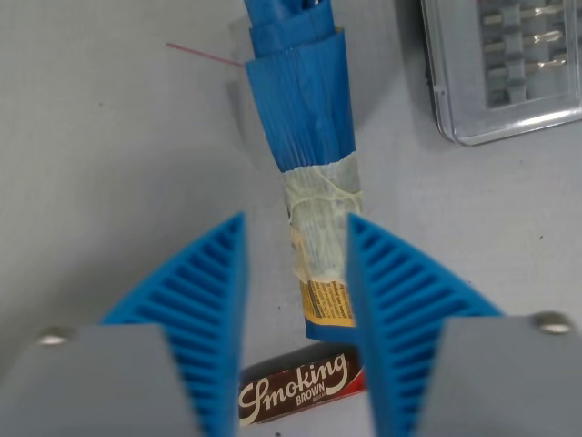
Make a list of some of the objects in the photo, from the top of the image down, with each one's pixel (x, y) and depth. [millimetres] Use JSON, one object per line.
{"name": "clear plastic case", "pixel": [499, 69], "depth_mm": 212}
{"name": "brown rolling paper pack", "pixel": [299, 389], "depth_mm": 274}

